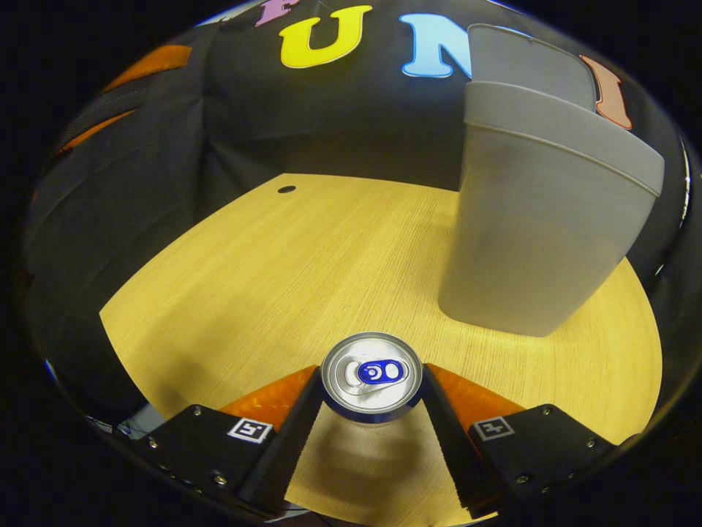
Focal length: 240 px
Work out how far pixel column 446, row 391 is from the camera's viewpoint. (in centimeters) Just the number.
9.7
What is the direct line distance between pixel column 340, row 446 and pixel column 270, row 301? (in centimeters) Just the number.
21.7
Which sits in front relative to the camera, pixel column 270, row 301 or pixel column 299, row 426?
pixel column 299, row 426
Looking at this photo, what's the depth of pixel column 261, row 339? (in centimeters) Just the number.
24.8
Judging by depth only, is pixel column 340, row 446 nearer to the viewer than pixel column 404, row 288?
Yes.
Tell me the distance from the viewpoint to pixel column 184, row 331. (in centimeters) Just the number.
25.8
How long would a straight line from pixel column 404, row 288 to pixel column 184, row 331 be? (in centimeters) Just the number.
32.1
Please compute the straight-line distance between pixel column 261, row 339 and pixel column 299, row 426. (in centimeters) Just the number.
18.6
